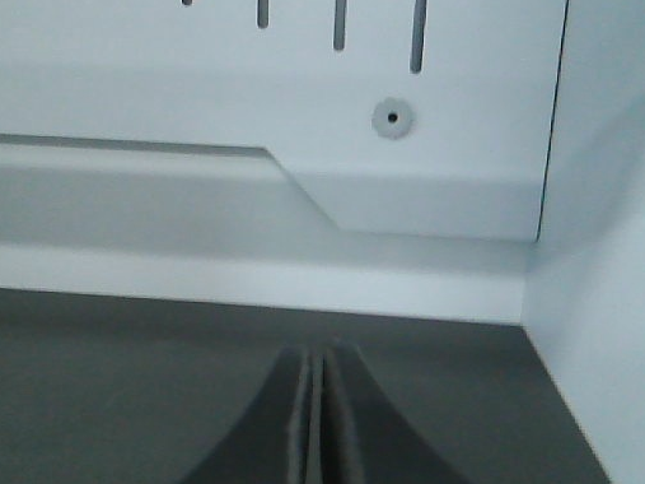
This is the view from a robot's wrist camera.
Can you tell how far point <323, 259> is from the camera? 0.894 meters
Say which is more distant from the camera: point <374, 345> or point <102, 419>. Point <374, 345>
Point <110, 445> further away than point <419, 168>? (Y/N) N
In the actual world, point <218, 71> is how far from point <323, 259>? 0.295 meters
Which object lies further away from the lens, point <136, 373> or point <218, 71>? Point <218, 71>
